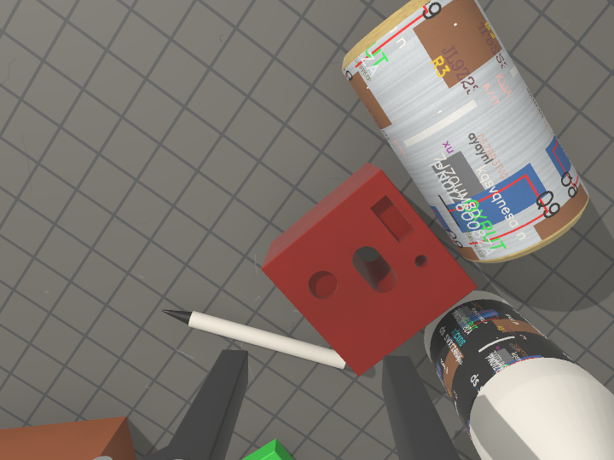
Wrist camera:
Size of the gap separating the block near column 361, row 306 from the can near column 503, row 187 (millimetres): 5
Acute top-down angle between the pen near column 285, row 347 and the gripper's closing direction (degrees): 15
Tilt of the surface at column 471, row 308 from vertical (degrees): 0
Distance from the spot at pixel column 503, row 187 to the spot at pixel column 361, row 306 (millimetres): 84
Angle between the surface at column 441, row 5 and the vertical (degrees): 73
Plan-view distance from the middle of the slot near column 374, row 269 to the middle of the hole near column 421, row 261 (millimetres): 22
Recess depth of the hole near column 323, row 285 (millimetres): 4
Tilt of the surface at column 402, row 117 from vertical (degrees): 42
